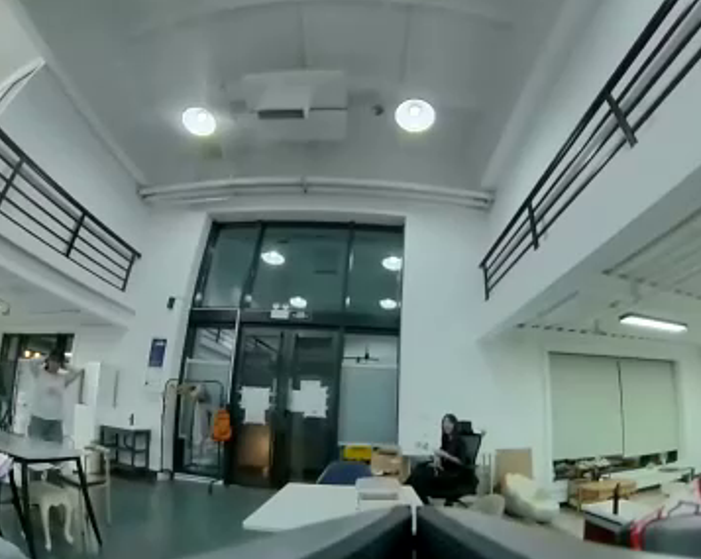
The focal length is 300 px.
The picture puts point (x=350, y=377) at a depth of 4.22 m.
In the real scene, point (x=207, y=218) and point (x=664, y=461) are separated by 9.68 m, point to point.
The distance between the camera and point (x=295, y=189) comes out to 5.10 m.
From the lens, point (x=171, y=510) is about 2.43 m away.
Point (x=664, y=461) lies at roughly 2.86 m from the camera.
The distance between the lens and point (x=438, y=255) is 4.75 m.
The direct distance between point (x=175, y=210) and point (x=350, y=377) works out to 4.36 m.
